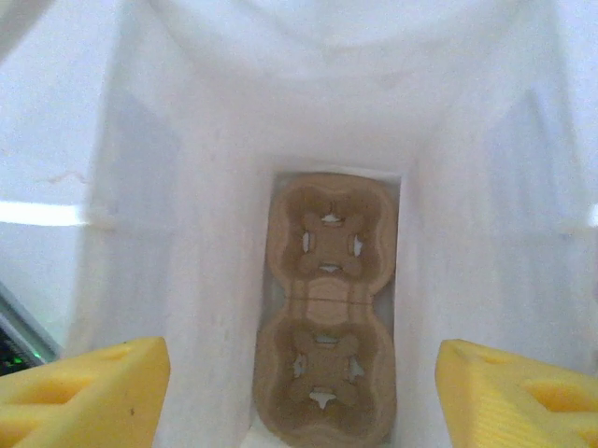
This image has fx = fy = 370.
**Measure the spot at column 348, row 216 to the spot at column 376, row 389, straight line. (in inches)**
That's roughly 5.4 inches.

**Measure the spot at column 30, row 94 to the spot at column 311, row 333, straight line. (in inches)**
That's roughly 15.9 inches.

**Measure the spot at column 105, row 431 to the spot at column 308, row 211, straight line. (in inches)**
That's roughly 10.2 inches.

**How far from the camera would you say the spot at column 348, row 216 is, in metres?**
0.318 metres or so.

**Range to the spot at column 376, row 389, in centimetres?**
The depth is 26.4 centimetres.

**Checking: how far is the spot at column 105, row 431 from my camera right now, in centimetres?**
Looks like 6.6 centimetres.

